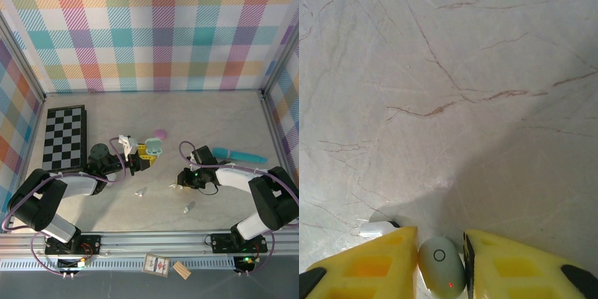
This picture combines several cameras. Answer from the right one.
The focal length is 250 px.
* **finger-to-earbud case near x=442, y=268 gap:** 1.1 centimetres
